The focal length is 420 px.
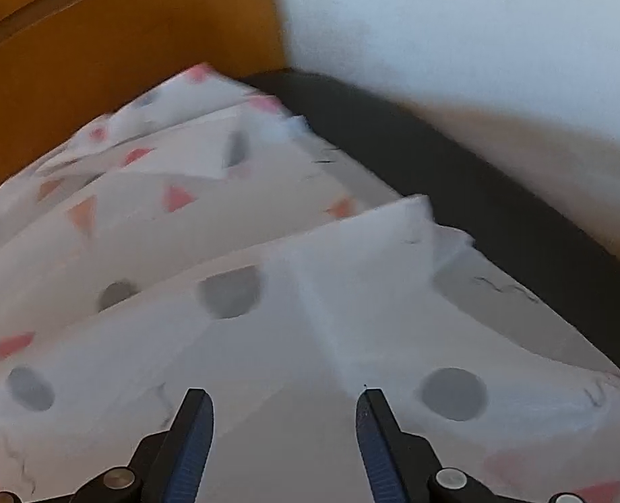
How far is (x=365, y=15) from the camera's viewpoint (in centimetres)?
34.6

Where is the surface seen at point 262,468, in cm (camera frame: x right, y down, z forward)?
(-2.2, 10.4, 17.9)

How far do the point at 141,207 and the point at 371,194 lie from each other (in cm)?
16.6

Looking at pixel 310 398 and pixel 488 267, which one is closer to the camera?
pixel 310 398

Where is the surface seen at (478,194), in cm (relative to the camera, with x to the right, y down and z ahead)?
(12.4, -4.3, 28.6)

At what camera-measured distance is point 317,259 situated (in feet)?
0.619

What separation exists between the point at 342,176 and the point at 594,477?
0.837 feet

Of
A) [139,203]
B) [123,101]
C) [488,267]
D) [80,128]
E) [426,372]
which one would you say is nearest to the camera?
[426,372]

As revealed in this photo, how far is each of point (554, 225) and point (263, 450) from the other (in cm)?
24.6

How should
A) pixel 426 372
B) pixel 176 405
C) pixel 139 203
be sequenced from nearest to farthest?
pixel 426 372 → pixel 176 405 → pixel 139 203

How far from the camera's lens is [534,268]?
24.0cm

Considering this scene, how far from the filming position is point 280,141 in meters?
0.324

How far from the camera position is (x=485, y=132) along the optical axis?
12.50 inches

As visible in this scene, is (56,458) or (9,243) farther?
(9,243)

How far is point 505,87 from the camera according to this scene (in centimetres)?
27.7

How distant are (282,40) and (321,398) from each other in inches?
16.43

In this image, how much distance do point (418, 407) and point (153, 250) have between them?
197mm

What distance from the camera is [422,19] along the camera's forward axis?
0.986ft

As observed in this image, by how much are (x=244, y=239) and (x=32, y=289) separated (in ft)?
0.537

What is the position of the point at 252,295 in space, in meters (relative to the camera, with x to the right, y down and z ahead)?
(-0.026, 0.020, 0.187)

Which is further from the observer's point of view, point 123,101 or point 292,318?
point 123,101

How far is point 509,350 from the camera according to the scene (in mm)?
203

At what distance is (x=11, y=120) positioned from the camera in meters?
0.299
